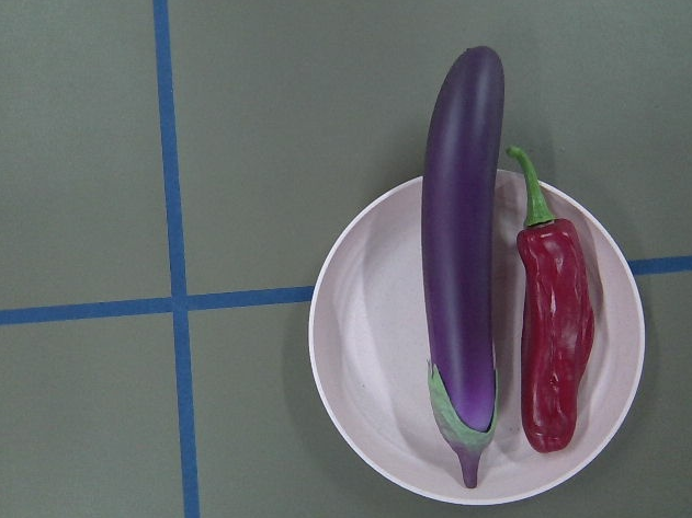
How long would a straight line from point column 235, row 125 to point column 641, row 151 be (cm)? Somewhere around 27.1 centimetres.
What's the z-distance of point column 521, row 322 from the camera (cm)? About 32.9 centimetres.
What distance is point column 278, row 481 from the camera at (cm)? The depth is 33.0 centimetres.
